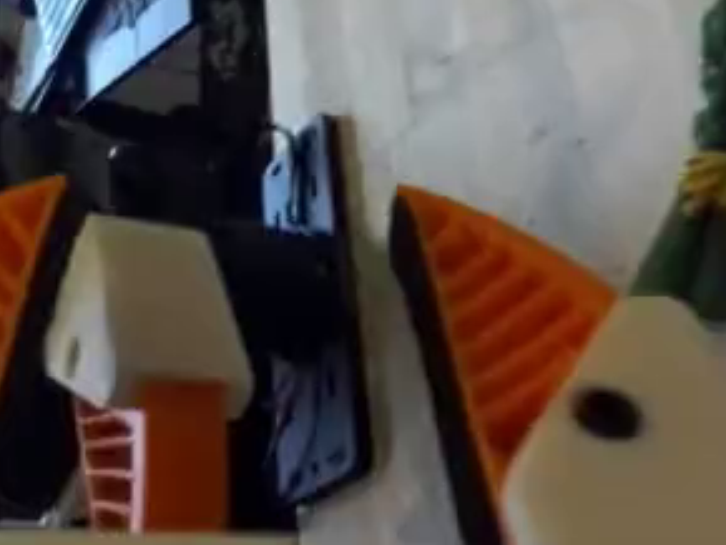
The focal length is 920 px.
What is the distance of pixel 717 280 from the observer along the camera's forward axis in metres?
0.28

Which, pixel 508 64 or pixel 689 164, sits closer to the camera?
pixel 689 164

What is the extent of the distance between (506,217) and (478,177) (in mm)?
29

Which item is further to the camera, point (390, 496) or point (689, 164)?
point (390, 496)

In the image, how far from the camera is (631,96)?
335mm

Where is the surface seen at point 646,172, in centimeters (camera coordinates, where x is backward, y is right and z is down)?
(-32.4, 9.3, -3.4)

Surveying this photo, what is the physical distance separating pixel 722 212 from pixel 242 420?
0.31 metres

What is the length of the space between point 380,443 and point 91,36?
0.87 metres

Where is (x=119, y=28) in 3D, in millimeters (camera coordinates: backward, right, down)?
(-1016, -279, -281)

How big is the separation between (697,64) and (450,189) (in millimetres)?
125

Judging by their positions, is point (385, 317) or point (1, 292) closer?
point (1, 292)

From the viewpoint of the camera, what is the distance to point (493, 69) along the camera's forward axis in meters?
0.40

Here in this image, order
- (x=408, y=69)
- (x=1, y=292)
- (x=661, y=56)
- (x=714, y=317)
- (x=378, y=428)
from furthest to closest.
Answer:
(x=408, y=69), (x=378, y=428), (x=661, y=56), (x=714, y=317), (x=1, y=292)

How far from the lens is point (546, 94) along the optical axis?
14.64 inches

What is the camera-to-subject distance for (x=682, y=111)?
1.038 feet

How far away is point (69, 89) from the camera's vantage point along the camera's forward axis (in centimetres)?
118.8

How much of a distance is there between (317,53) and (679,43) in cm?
27.2

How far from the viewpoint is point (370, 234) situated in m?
0.46

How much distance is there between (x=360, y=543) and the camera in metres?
0.42

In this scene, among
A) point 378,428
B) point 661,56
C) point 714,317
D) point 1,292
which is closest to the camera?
point 1,292

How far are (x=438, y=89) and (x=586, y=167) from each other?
4.30 inches

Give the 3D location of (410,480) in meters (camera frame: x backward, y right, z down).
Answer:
(-0.400, 0.018, 0.086)

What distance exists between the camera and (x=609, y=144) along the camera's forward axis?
340 mm
